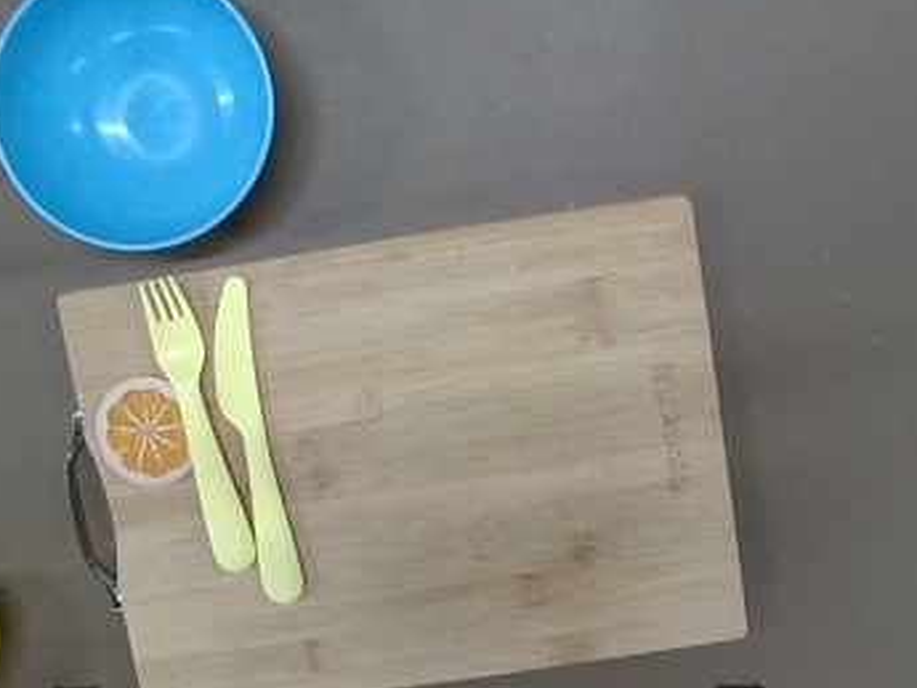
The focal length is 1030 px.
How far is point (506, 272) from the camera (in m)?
0.520
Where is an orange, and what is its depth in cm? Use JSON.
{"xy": [139, 421], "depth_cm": 53.0}
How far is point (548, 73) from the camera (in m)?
0.522
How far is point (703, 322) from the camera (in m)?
0.522
